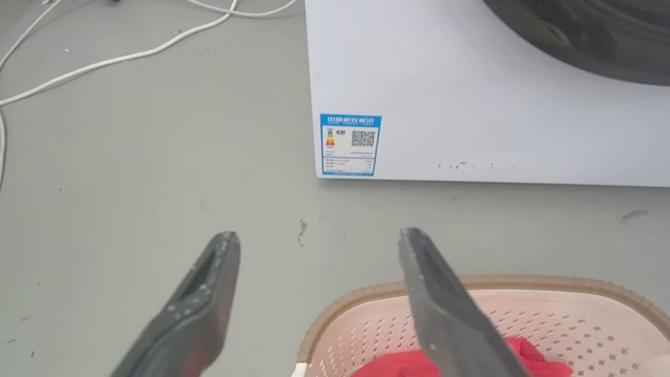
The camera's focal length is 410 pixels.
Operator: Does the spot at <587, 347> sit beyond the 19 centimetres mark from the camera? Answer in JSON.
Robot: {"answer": true}
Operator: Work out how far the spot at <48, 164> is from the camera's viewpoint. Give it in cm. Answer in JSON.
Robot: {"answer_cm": 64.6}
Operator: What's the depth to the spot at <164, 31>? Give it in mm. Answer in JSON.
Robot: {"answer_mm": 869}
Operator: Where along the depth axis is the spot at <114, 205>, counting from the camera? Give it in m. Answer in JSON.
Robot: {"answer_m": 0.591}
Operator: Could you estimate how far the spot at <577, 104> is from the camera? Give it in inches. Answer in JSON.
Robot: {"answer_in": 17.1}
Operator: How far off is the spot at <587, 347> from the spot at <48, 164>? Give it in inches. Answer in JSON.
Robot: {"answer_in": 30.5}
